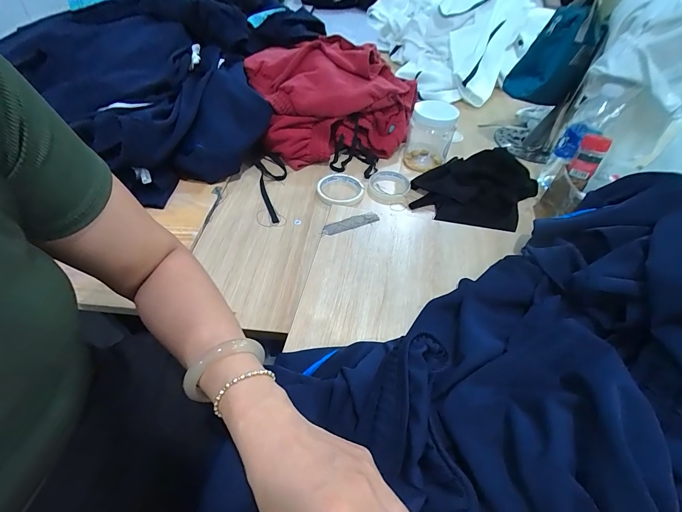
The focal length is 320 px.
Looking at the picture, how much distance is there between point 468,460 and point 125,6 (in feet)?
3.19

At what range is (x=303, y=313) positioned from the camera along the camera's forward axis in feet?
1.40

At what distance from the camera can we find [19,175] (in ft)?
0.65

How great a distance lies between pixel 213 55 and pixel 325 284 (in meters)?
0.57

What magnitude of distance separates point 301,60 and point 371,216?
0.42 m

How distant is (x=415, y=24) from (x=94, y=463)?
131.6 cm

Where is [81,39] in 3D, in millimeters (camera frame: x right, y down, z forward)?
(-512, -425, 632)

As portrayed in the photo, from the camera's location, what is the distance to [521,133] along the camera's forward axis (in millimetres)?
853

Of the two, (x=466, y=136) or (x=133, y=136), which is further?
(x=466, y=136)

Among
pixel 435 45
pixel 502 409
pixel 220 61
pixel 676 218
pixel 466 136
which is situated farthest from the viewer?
pixel 435 45

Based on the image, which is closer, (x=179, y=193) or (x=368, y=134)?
(x=179, y=193)

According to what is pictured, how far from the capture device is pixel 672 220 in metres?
0.34

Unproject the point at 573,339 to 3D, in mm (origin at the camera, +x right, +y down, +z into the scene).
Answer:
(237, 85, 327)

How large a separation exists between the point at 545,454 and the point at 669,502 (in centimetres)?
6.9

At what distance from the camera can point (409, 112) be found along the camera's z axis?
30.86 inches

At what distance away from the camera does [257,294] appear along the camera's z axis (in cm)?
49.2

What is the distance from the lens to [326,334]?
40.7 cm

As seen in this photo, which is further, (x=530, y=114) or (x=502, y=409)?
(x=530, y=114)

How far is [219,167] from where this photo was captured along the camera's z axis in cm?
65.1

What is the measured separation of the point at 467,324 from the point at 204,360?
0.29m

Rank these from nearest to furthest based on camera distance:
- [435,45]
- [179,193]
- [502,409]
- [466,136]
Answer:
[502,409], [179,193], [466,136], [435,45]

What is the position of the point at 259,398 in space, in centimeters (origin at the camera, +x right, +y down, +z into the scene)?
(-6.2, 10.8, 24.4)

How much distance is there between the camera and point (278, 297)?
19.12 inches
